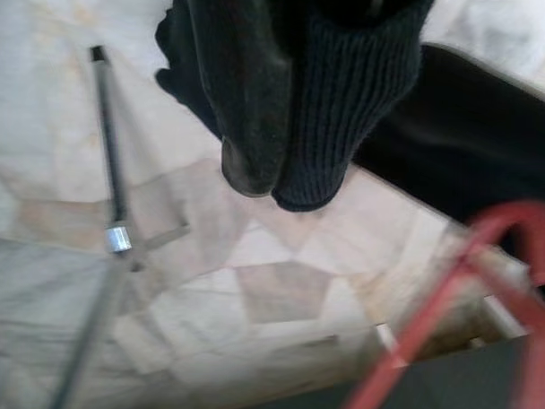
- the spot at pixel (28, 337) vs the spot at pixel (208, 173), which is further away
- the spot at pixel (28, 337)
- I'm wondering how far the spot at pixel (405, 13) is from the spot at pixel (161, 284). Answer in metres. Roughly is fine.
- roughly 0.95 m
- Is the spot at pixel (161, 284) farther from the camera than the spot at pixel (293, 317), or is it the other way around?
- the spot at pixel (293, 317)
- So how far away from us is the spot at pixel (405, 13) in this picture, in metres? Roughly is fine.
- roughly 0.07 m
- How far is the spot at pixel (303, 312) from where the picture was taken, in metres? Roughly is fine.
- roughly 1.08 m
